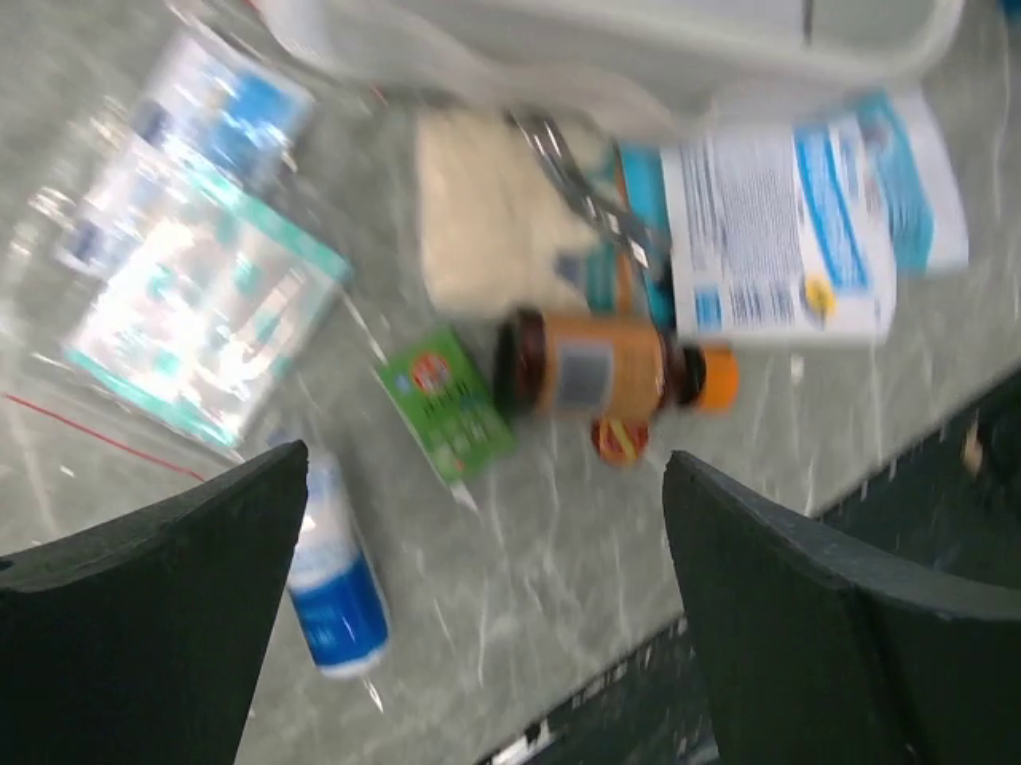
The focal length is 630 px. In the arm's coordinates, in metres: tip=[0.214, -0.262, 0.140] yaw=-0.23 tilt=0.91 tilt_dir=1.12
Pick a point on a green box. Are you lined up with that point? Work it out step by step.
Green box: pixel (434, 383)
Spot straight below the gripper: (424, 428)
Offset right in the image ~ 0.004 m
Offset up in the image ~ 0.018 m
Image right, in the arm's axes = (cos(yaw), sin(yaw)) = (cos(-0.23), sin(-0.23)) = (0.974, -0.228)
Image up, in the arm's axes = (-sin(yaw), cos(yaw)) = (0.228, 0.974)
Move = offset right * image right + offset up * image up = 0.004 * (0.974, -0.228) + 0.018 * (0.228, 0.974) = (0.008, 0.017) m
Target = tip + move = (0.214, -0.262) + (0.008, 0.017) = (0.222, -0.245) m
Length of the move = sqrt(0.008**2 + 0.017**2) = 0.019 m
Lined up (within 0.02 m)? 0.019 < 0.02, so yes
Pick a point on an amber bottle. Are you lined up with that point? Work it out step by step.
Amber bottle: pixel (583, 365)
Spot straight below the gripper: (424, 428)
Offset right in the image ~ 0.057 m
Offset up in the image ~ 0.026 m
Image right, in the arm's axes = (cos(yaw), sin(yaw)) = (cos(-0.23), sin(-0.23)) = (0.974, -0.228)
Image up, in the arm's axes = (-sin(yaw), cos(yaw)) = (0.228, 0.974)
Move = offset right * image right + offset up * image up = 0.057 * (0.974, -0.228) + 0.026 * (0.228, 0.974) = (0.061, 0.012) m
Target = tip + move = (0.214, -0.262) + (0.061, 0.012) = (0.275, -0.250) m
Length of the move = sqrt(0.061**2 + 0.012**2) = 0.062 m
Lined up (within 0.02 m)? 0.062 >= 0.02, so no
